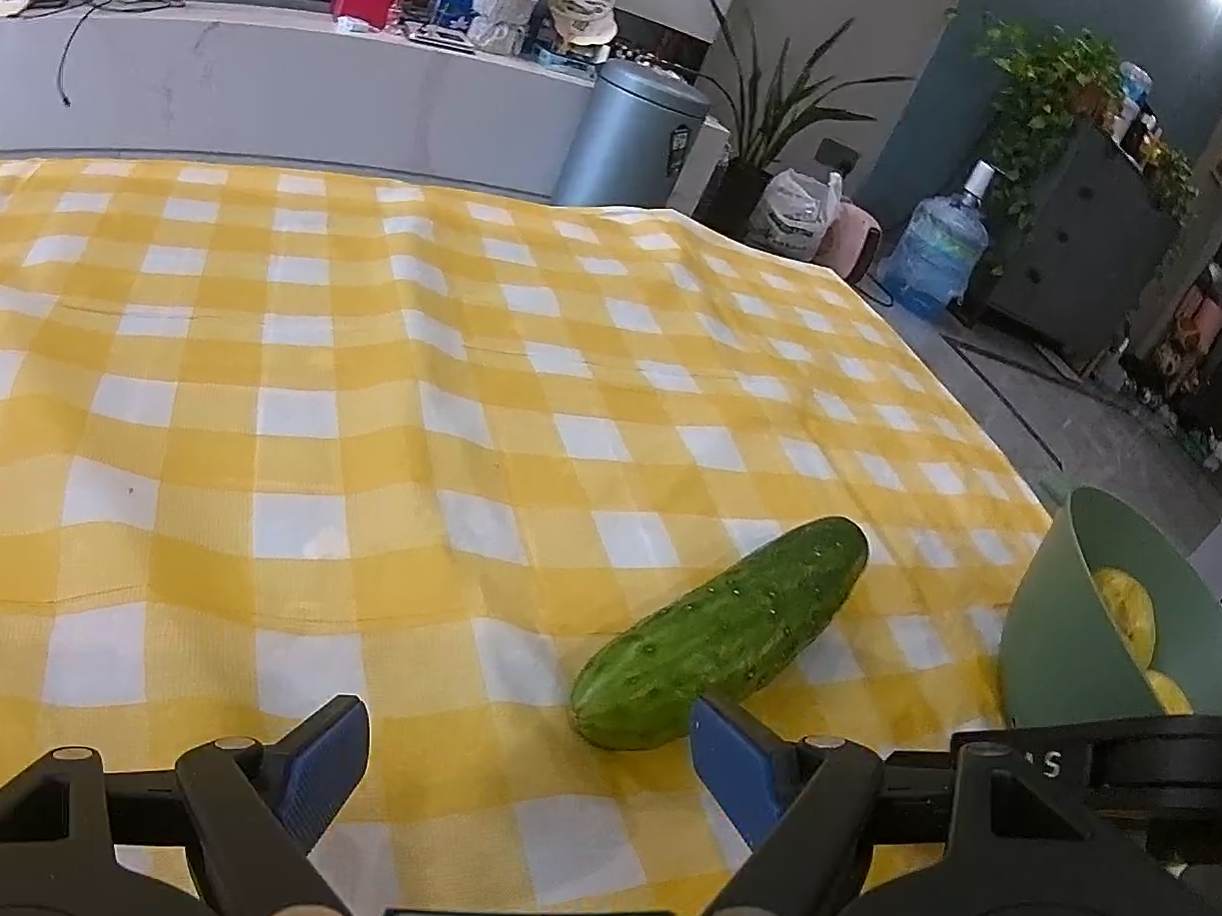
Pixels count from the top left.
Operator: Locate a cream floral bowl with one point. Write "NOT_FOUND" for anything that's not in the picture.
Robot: NOT_FOUND
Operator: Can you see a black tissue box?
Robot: No.
